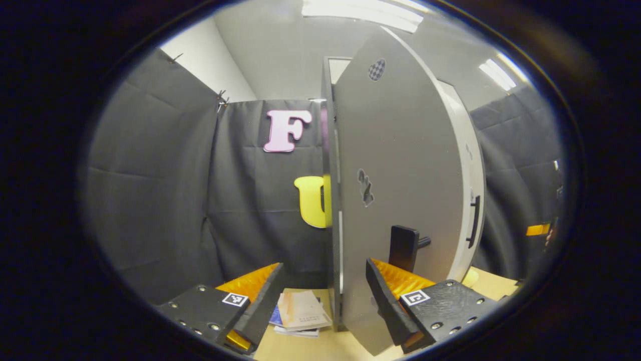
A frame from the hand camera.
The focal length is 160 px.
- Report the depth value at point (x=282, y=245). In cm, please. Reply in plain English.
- Seen from the camera, point (x=282, y=245) lies at a depth of 74.6 centimetres.
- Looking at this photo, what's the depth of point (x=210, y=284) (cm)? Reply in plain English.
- From the viewpoint of this photo, point (x=210, y=284) is 48.4 centimetres away.
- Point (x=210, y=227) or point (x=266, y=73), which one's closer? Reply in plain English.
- Comparing point (x=266, y=73) and point (x=210, y=227), the smaller distance from the camera belongs to point (x=210, y=227).
